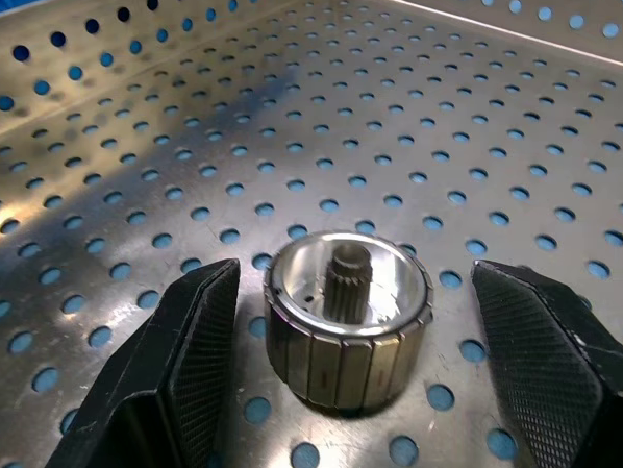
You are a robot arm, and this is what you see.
- Give the depth of the metal roller at x=347, y=300 relative to the camera.
- The estimated depth of the metal roller at x=347, y=300 from the camera is 3.3 inches.
- Which is at a greater distance from the camera, the spot at x=435, y=235 or the spot at x=134, y=48?
- Of the spot at x=435, y=235 and the spot at x=134, y=48, the more remote from the camera is the spot at x=134, y=48.
- Could you estimate how far the spot at x=586, y=64 is from the camera?
- The depth of the spot at x=586, y=64 is 7.5 inches.
- Does the spot at x=377, y=244 or the spot at x=289, y=133 sit farther from the camera?
- Of the spot at x=377, y=244 and the spot at x=289, y=133, the one with the larger depth is the spot at x=289, y=133.
- What distance is the spot at x=111, y=251 from the camera at?
- The range from the camera to the spot at x=111, y=251 is 4.9 inches.
- Compute the depth of the spot at x=393, y=216 in camera coordinates.
- The estimated depth of the spot at x=393, y=216 from the camera is 5.2 inches.
- Find the real distance, not the image one, between the spot at x=393, y=216 and the metal roller at x=347, y=300.
- The Euclidean distance from the spot at x=393, y=216 to the metal roller at x=347, y=300 measures 2.2 inches.
